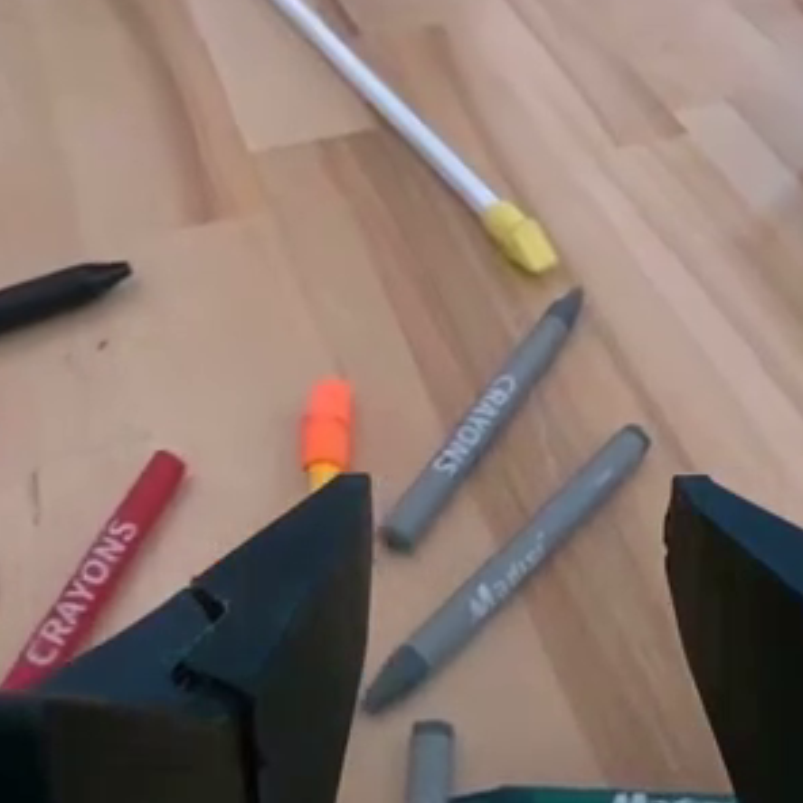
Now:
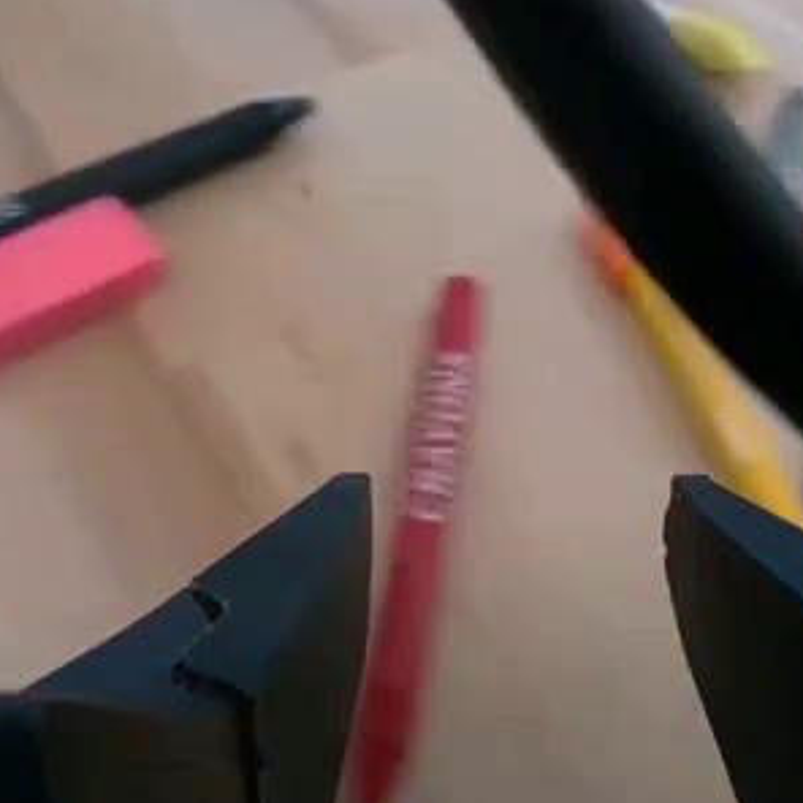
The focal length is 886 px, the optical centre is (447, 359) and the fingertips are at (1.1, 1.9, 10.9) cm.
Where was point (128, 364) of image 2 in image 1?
out of view
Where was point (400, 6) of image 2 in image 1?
[264, 166]
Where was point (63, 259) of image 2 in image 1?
out of view
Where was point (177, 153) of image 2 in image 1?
[0, 309]
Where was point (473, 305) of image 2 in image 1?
[160, 482]
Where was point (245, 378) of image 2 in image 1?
out of view
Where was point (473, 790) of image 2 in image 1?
out of view
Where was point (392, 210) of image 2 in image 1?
[159, 374]
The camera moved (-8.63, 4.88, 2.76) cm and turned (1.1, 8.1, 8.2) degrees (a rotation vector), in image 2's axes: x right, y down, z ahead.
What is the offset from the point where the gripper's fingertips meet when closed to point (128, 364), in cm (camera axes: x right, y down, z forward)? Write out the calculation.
Same point in image 1: out of view, so can't triangulate
Estimated depth: about 14.4 cm
Right of the camera = (x - centre x) * depth / focal length = (128 - 447) * 14.4 / 886 = -5.2 cm
Down from the camera = (y - centre y) * depth / focal length = (364 - 359) * 14.4 / 886 = 0.1 cm
From the fingertips = (right, down, depth) - fingertips = (-5.2, 0.1, 14.4) - (1.1, 1.9, 10.9) = (-6.3, -1.8, 3.5) cm
Is that point where the fingertips would close? no
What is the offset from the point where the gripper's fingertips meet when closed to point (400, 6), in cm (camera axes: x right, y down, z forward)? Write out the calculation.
Same point in image 1: (264, 166)
Lens distortion: small
Corrected for the turn = (264, 166) rotated by (-1.1, -8.1, -8.2) degrees = (104, 214)
Shift in x = 104 - 400 = -296 px
Pixels from centre = 104 - 447 = -343 px
Depth = (focal length * move right - pixels from centre * move ahead) / shift = (886 * (-8.63) - (-343) * 2.76) / (-296) = (-7646.18 - (-946.68)) / (-296) = -6699.5 / (-296) = 22.6 cm
Right of the camera = (x - centre x) * depth / focal length = (400 - 447) * 22.6 / 886 = -1.2 cm
Down from the camera = (y - centre y) * depth / focal length = (6 - 359) * 22.6 / 886 = -9.0 cm
From the fingertips = (right, down, depth) - fingertips = (-1.2, -9.0, 22.6) - (1.1, 1.9, 10.9) = (-2.3, -10.9, 11.7) cm
Is that point where the fingertips would close? no
